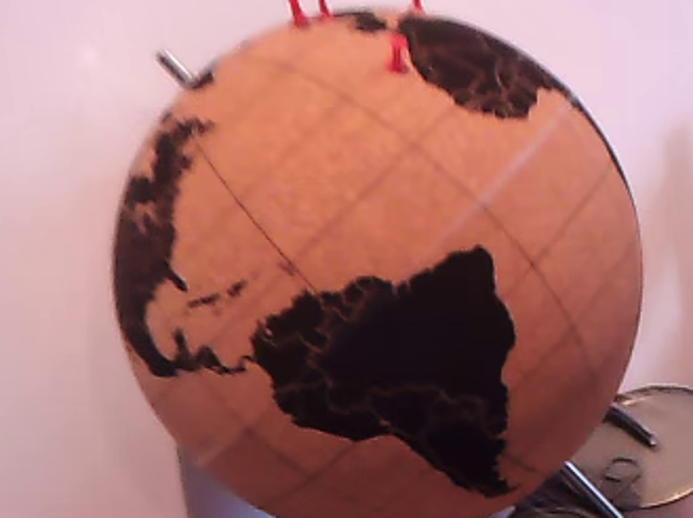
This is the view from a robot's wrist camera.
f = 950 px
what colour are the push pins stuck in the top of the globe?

the push pins are red.

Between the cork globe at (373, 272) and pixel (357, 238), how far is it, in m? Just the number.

0.014

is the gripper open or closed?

can't tell, no gripper is clearly visible

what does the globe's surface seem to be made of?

it looks like it's made of cork.

